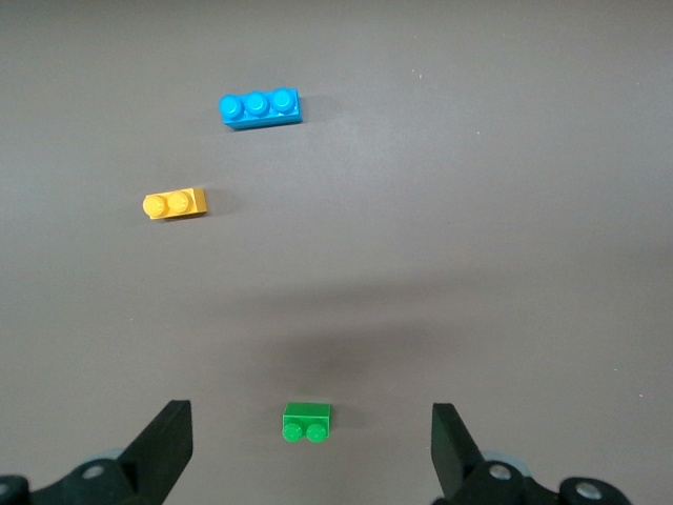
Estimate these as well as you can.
How much distance separates the camera from the spot at column 157, row 211?
[a] 50.2 cm
[b] 28.5 cm
a
depth of the spot at column 149, row 267
[a] 55.9 cm
[b] 28.5 cm
a
distance the spot at column 149, row 267 and the spot at column 157, row 211
[a] 9.8 cm
[b] 5.0 cm
a
